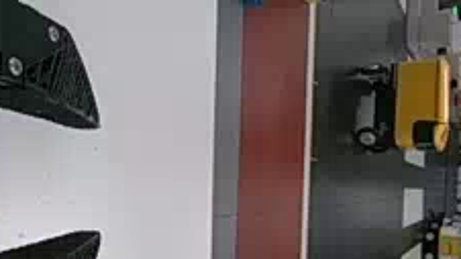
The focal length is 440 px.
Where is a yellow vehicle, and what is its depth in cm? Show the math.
Position in the image: (406, 105)
Endpoints: (400, 64), (400, 147)
Size in pixels = 147 - 64 = 83 px
Actual size ≈ 71.7 cm
Distance = focal length * actual size / size in pixels = 440 * 71.7 / 83 = 380.1 cm
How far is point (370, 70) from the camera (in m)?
3.86
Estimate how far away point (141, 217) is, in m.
0.38
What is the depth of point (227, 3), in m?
2.00
